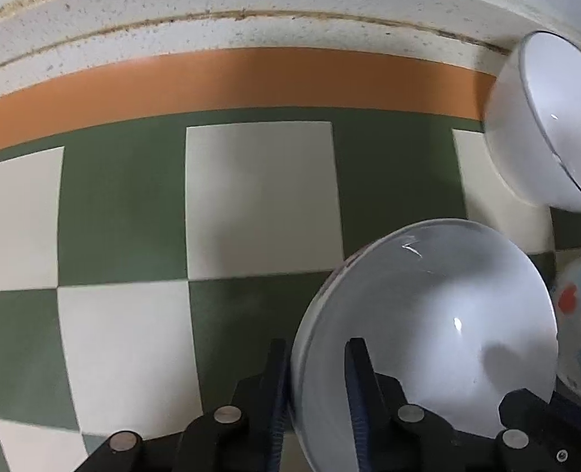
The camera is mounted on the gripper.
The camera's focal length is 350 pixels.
The spot at (289, 297) is how far from the camera? I need it in meters. 0.183 meters.
Please determine whether the spot at (474, 147) is closer to the camera than the spot at (175, 362). Nope.
How far does the camera sit from the spot at (389, 122)? I need it in meters. 0.202 meters.
Estimate the camera's range to the spot at (173, 8). I need it in meters. 0.188 meters.
Tell me how far into the scene the spot at (247, 76) sits, measured from the camera. I need it in meters. 0.197 meters.
Does the spot at (456, 5) fall at a range of less than 0.12 meters from the camera? Nope.
